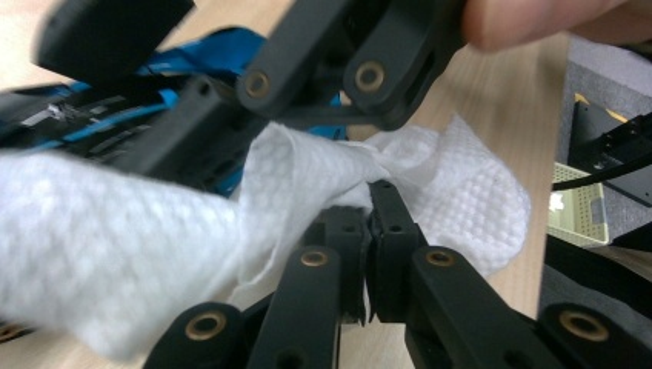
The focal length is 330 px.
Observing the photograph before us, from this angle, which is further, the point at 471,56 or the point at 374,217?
the point at 471,56

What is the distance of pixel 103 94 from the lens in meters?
0.10

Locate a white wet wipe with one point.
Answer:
(300, 177)

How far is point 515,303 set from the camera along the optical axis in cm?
13.4

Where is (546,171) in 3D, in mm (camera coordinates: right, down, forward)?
(109, -7, 164)

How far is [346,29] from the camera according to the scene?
64 mm

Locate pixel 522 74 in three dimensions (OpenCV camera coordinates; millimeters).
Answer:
(112, -63, 190)

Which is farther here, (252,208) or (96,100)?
(96,100)

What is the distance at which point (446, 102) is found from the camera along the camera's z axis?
0.17 metres

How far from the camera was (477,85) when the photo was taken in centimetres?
17.8

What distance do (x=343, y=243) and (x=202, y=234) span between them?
1.19 inches

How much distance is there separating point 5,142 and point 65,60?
2.7 cm

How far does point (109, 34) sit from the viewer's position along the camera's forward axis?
91 mm

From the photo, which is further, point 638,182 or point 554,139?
point 638,182

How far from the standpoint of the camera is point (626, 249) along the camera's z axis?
0.34 m

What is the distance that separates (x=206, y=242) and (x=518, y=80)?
191mm

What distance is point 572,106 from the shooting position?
1160 mm

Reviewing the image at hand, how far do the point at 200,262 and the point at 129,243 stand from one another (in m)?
0.01
